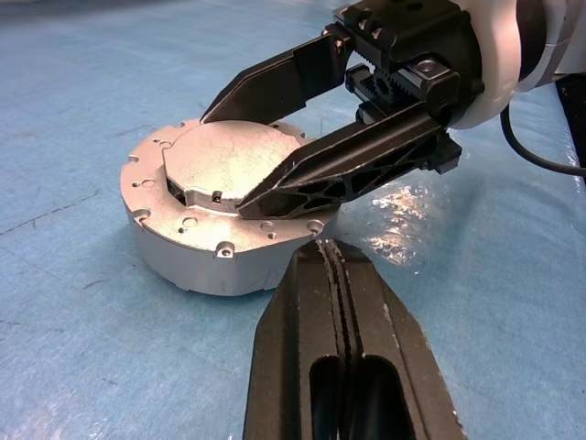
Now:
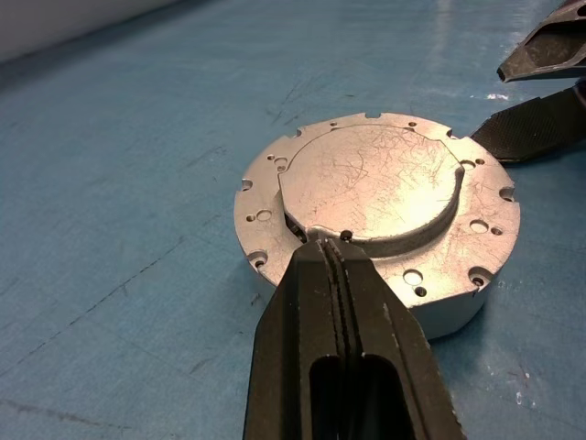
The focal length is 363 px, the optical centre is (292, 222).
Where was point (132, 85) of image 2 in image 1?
[74, 59]
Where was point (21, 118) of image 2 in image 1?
out of view
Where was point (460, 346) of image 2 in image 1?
hidden
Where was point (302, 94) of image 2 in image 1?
hidden
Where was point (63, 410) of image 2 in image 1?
out of view
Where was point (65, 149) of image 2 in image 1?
out of view
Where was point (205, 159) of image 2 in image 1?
[133, 132]
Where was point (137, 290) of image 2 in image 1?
[47, 225]
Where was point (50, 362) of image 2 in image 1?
out of view
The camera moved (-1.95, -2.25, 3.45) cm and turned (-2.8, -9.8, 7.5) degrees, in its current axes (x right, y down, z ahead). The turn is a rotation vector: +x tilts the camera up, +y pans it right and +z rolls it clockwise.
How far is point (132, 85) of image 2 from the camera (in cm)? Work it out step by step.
In image 1: (74, 59)
Lens distortion: small
Without the rotation = (74, 59) rotated by (2.8, 9.8, -7.5) degrees = (129, 77)
Shift in y = 77 - 85 = -8 px, too small to triangulate
Depth by eye ≈ 32.8 cm
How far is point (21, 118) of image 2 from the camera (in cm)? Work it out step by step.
In image 1: out of view, so can't triangulate
Depth by eye ≈ 30.0 cm
